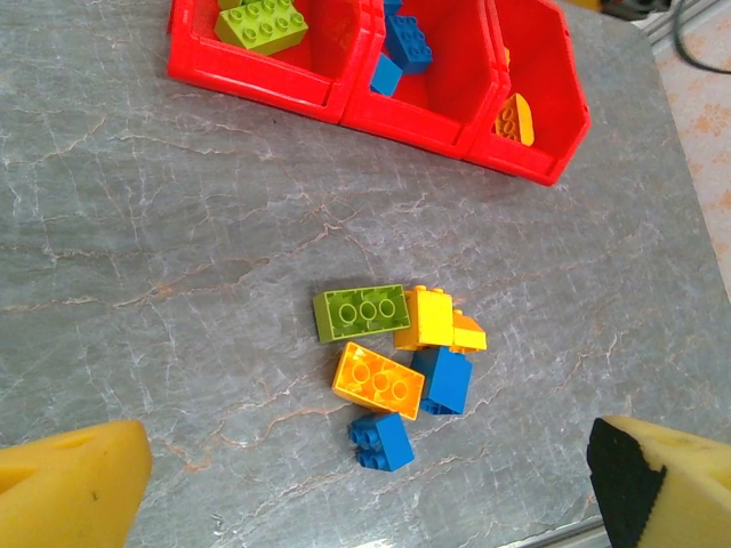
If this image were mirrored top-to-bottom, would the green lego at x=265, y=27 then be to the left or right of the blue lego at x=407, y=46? left
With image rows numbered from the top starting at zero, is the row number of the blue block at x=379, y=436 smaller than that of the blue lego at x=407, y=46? no
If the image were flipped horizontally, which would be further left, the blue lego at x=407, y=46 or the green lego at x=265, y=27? the blue lego
